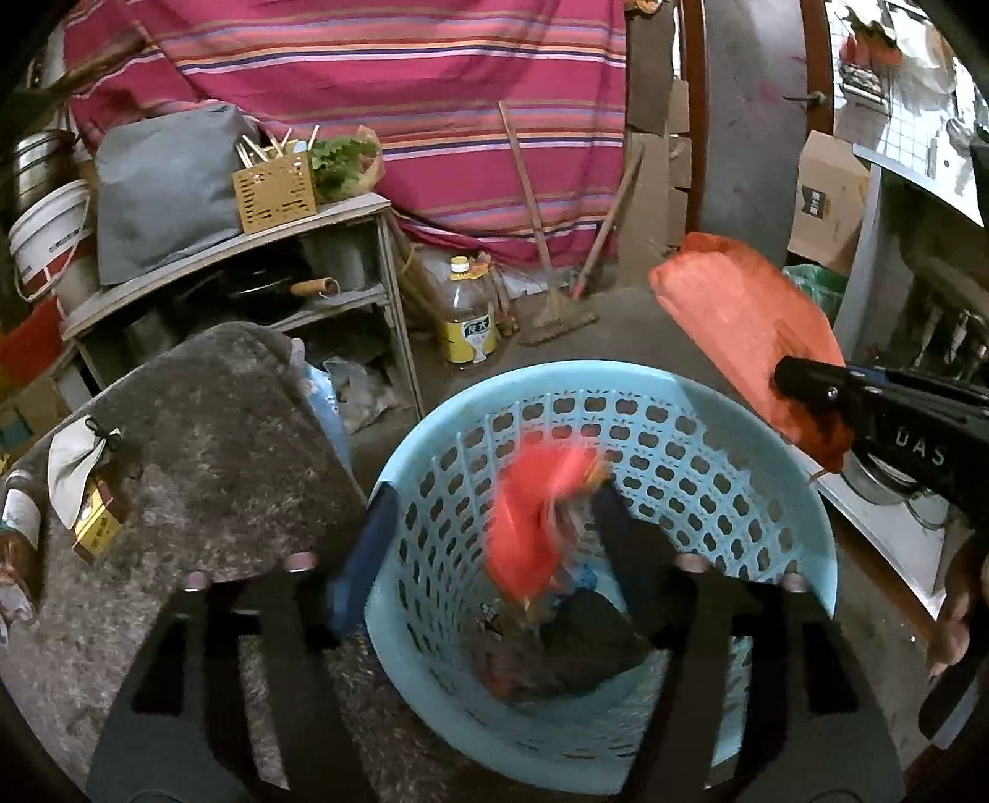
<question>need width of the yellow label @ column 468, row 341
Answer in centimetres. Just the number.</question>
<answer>15.8</answer>
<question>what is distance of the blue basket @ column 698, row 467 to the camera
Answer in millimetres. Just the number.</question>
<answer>250</answer>
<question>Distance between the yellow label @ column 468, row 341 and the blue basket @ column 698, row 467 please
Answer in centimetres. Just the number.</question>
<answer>84.6</answer>
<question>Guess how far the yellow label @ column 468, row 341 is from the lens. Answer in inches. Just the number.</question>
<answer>41.1</answer>
